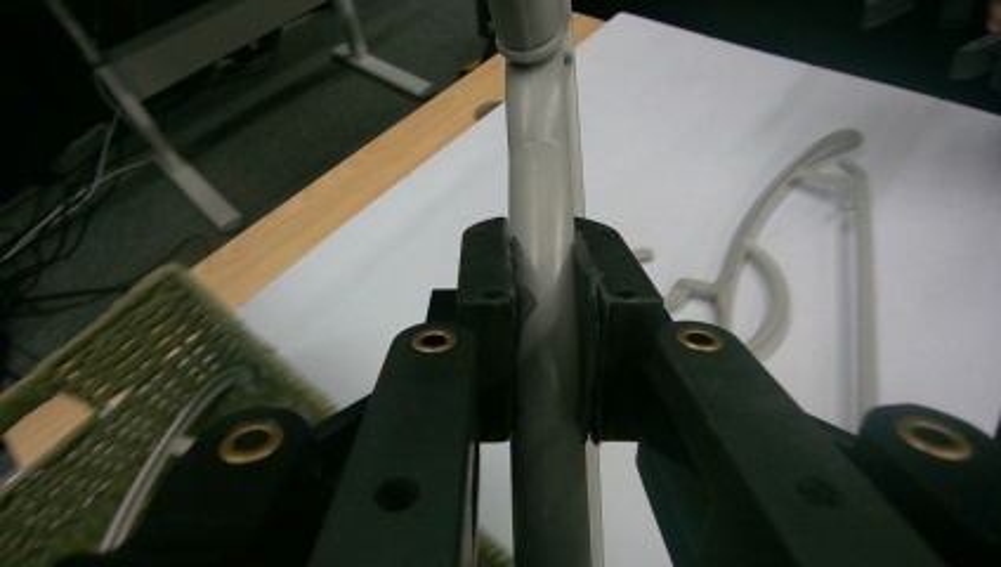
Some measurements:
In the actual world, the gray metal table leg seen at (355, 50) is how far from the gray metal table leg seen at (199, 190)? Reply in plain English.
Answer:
Straight-line distance, the gray metal table leg seen at (355, 50) to the gray metal table leg seen at (199, 190): 30.3 inches.
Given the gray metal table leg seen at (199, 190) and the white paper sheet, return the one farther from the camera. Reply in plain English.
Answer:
Measured from the camera, the farther of the gray metal table leg seen at (199, 190) and the white paper sheet is the gray metal table leg.
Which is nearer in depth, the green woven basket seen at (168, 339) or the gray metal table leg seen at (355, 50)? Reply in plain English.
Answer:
When the green woven basket seen at (168, 339) and the gray metal table leg seen at (355, 50) are compared by distance to the camera, the closer is the green woven basket.
